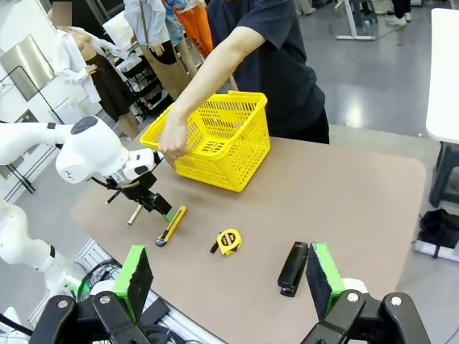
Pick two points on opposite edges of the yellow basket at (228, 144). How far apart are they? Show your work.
Physical size ≈ 28.5 cm
Edge pixels: (215, 186), (239, 92)
Size in the image = √((239 - 215)² + (186 - 92)²) = 97 px
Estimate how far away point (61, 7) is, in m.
2.10
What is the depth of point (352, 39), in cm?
312.9
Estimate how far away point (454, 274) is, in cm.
108.0
